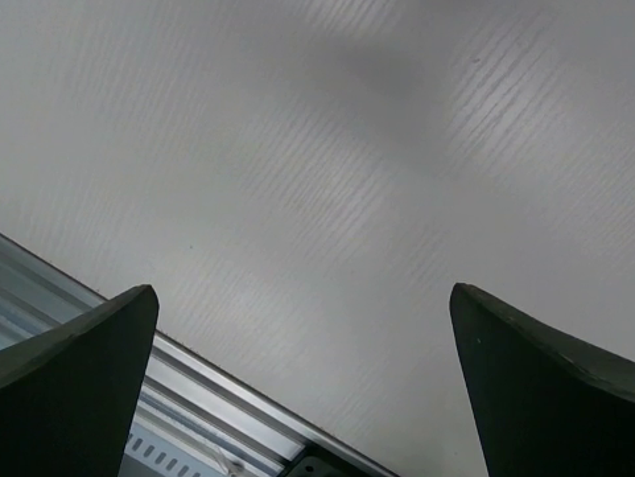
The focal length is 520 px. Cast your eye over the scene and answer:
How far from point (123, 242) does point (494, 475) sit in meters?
0.274

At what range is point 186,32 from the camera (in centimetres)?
26.7

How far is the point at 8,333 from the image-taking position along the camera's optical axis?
0.380m

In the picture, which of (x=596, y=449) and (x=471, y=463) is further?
(x=471, y=463)

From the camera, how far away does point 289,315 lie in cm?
33.5

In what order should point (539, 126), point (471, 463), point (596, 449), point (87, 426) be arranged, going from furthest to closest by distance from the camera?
point (471, 463), point (539, 126), point (87, 426), point (596, 449)

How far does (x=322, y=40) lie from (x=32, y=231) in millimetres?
231

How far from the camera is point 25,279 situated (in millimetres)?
356

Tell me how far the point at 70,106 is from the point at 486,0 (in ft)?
0.762

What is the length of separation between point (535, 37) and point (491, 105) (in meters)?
0.036

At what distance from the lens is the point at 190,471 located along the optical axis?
16.28 inches

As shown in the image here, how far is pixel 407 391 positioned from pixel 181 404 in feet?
0.555

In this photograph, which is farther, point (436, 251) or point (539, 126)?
point (436, 251)

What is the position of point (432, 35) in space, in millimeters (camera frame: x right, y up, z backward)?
(56, 99, -250)

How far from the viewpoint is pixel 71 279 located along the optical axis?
0.352 meters

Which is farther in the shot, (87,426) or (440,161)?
(440,161)

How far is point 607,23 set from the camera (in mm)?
237

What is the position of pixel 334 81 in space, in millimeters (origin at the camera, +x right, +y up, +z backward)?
(9, 81, -266)

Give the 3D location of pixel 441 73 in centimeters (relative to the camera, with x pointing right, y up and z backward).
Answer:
(6.2, 8.2, -25.7)

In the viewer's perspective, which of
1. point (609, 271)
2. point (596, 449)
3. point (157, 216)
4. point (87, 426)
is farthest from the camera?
point (157, 216)

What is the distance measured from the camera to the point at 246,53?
26.7cm

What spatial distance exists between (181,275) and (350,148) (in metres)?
0.140

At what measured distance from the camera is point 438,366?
335 mm
